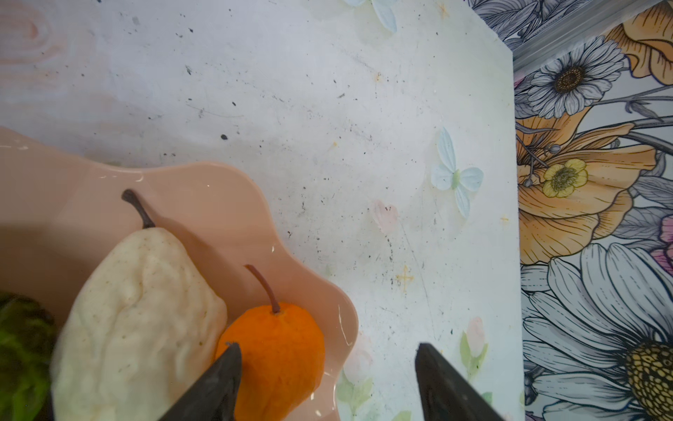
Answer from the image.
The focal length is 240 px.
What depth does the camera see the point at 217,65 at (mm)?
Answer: 184
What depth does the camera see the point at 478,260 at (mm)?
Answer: 323
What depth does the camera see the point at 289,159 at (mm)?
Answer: 205
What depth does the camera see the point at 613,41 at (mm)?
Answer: 378
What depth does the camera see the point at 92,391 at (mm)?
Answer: 89
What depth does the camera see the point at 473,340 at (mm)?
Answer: 299
